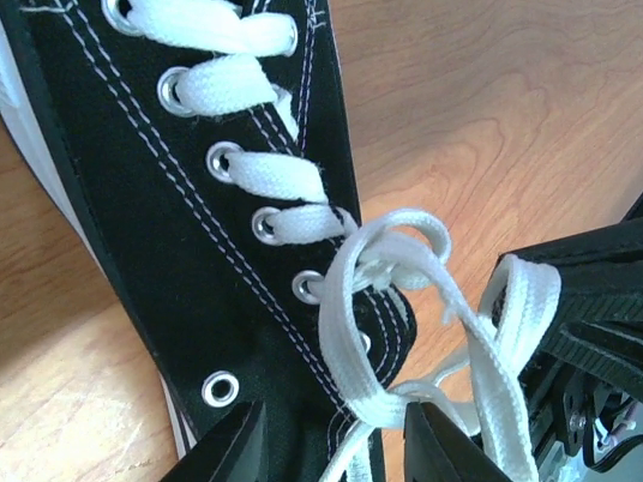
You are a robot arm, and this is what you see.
1. Please compute the straight-line distance between pixel (49, 479) and pixel (196, 228). (Unit: cm)
8 centimetres.
2. Determine whether pixel (22, 70) or pixel (49, 479) is closer to the camera.
Pixel (22, 70).
3. Please report the distance between the lens and pixel (361, 59). (Unit: cm)
18 centimetres.
4. For pixel (620, 41) and pixel (162, 166), whose distance to the camera is larger?
Pixel (620, 41).
5. Estimate how far pixel (22, 70) lies from pixel (404, 305) in the physical scene. (Unit: cm)
9 centimetres.
